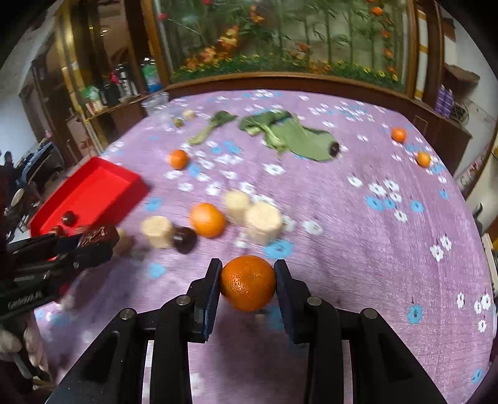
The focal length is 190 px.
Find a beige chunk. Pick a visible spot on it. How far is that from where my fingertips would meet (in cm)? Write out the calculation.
Where the fingertips would meet: pixel (247, 267), depth: about 12.9 cm
Beige chunk: pixel (263, 218), depth: about 17.1 cm
Ahead = object depth - fingertip depth = 17.1 - 12.9 = 4.2 cm
Right of the fingertips: about 1.5 cm
Down from the fingertips: about -3.3 cm
Distance = sqrt(ahead^2 + right^2 + down^2) = sqrt(4.2^2 + 1.5^2 + (-3.3)^2) = 5.5 cm
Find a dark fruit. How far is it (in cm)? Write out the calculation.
Pixel: (184, 237)
Opposite edges: (172, 240), (196, 240)
Size in pixels = 196 - 172 = 24 px
Physical size: about 2.4 cm
Distance from the camera = focal length * physical size / size in pixels = 190 * 2.4 / 24 = 19.0 cm
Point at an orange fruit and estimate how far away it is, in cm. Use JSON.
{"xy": [248, 285], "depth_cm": 9.9}
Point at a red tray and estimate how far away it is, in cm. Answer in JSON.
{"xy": [102, 191], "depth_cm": 28.1}
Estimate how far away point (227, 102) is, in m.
0.505
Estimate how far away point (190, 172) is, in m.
0.278
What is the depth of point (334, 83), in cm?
88.2
